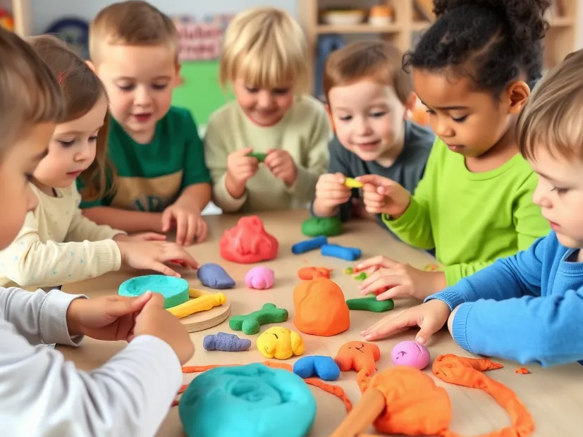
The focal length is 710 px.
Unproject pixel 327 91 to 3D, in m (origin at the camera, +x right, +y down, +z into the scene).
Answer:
(0.08, -0.28, 1.57)

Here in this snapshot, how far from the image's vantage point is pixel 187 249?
1392mm

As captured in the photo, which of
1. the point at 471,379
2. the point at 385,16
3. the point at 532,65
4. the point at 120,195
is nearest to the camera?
the point at 471,379

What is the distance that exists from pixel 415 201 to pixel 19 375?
3.14 ft

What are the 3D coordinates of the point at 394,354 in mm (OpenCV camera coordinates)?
(126, 167, 868)

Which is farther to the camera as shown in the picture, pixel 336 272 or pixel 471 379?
pixel 336 272

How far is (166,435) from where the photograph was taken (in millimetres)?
713

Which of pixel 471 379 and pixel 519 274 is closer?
pixel 471 379

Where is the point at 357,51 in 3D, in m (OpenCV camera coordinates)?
(0.14, -0.36, 1.50)

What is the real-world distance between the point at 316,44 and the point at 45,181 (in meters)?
2.26

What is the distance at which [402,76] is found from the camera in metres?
1.51

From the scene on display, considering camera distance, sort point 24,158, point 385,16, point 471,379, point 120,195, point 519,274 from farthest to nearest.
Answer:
point 385,16 → point 120,195 → point 519,274 → point 471,379 → point 24,158

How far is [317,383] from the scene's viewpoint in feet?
2.68

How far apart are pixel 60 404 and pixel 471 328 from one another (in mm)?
498

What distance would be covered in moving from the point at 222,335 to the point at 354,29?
255cm

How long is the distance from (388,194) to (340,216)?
0.74ft

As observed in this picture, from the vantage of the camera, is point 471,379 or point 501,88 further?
point 501,88

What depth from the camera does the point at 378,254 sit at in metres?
1.33

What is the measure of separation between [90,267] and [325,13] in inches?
94.5

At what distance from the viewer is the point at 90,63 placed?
145 cm

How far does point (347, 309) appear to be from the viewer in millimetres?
980

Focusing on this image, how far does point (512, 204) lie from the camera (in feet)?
4.09

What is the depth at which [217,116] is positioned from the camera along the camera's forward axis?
184cm
